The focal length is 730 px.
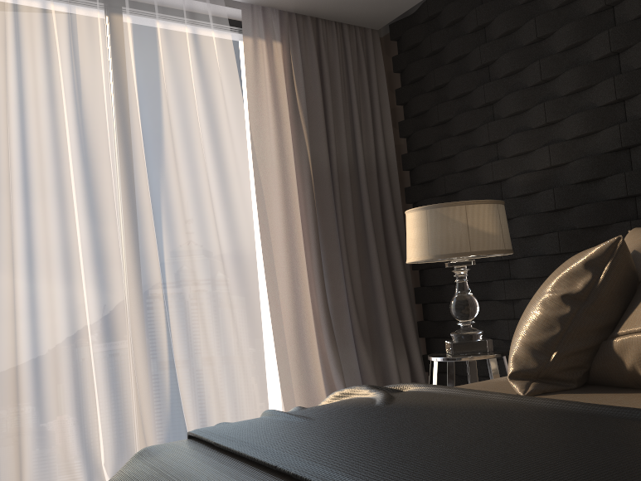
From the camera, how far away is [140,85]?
3.62 m

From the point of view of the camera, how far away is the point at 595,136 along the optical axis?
3.07 meters

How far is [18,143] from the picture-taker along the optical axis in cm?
326

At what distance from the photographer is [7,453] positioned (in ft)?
9.96

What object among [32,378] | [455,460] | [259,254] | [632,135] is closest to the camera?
[455,460]

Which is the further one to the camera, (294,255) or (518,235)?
(294,255)

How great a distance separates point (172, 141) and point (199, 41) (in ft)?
1.85

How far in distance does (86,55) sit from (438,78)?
1818mm

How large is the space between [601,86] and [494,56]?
717mm

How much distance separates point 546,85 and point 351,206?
4.37ft

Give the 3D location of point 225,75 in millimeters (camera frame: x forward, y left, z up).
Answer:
(3902, 502, 877)

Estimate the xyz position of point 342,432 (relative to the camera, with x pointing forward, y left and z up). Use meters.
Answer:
(1.51, -0.04, -0.40)

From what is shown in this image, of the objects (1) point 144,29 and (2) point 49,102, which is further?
(1) point 144,29

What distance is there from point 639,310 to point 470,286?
217 centimetres

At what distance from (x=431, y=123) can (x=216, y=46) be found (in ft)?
4.08

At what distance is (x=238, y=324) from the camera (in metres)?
3.79

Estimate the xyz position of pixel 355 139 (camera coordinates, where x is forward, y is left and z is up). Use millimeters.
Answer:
(4278, -207, 591)

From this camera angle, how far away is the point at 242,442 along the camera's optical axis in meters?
1.59

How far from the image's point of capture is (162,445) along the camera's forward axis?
6.21 feet

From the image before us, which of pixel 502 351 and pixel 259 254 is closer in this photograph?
pixel 502 351

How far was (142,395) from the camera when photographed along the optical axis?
11.4ft

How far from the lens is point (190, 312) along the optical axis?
3.59 meters

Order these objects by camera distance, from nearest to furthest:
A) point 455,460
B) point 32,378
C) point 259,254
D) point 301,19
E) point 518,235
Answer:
point 455,460
point 32,378
point 518,235
point 259,254
point 301,19
